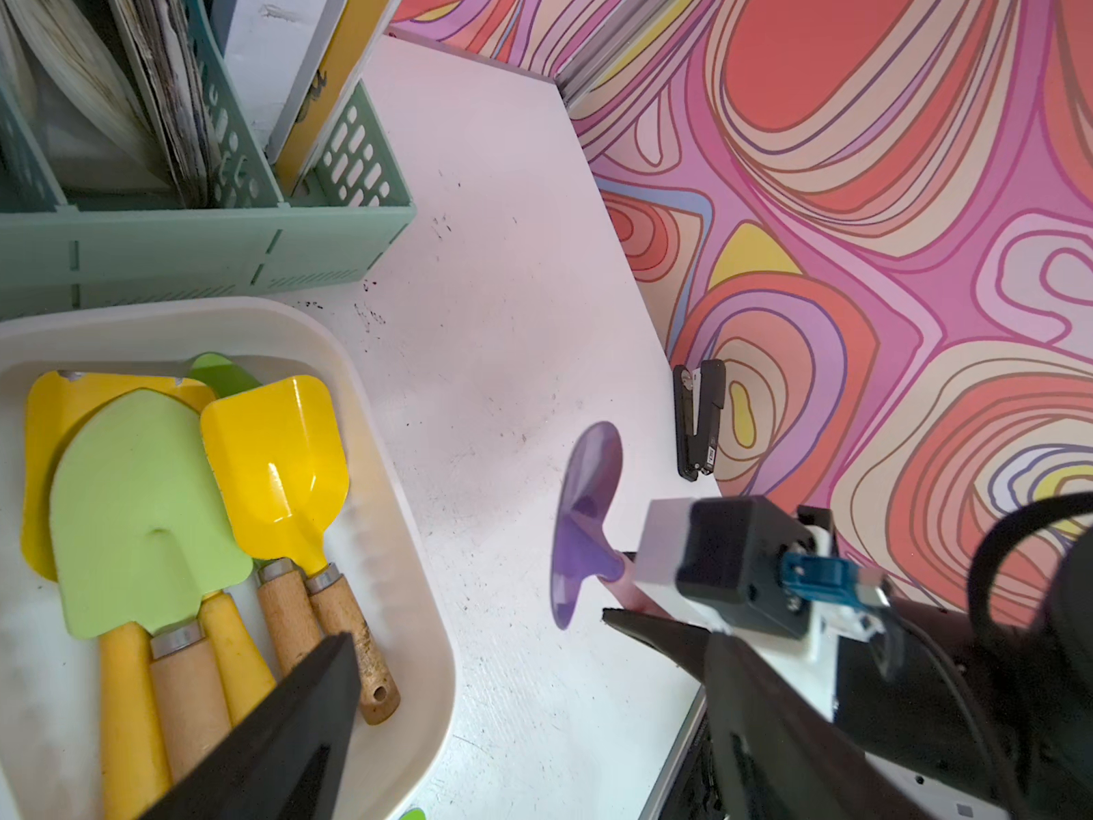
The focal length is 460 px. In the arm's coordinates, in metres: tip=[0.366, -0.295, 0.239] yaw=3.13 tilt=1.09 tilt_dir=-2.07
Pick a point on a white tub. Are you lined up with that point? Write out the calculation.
White tub: at (18, 673)
Where the gripper would land if it went straight down: (261, 641)
Gap right in the image ~ -0.086 m
Gap up in the image ~ -0.010 m
Image right, in the arm's axes = (cos(yaw), sin(yaw)) = (cos(3.13), sin(3.13)) = (-1.000, 0.012)
Image up, in the arm's axes = (-sin(yaw), cos(yaw)) = (-0.012, -1.000)
Move = gap right * image right + gap up * image up = -0.086 * (-1.000, 0.012) + (-0.010) * (-0.012, -1.000) = (0.086, 0.009) m
Goal = tip + move = (0.366, -0.295) + (0.086, 0.009) = (0.452, -0.286) m
Length of the move = sqrt(0.086**2 + 0.009**2) = 0.086 m
Lined up (within 0.02 m)? 0.086 >= 0.02, so no
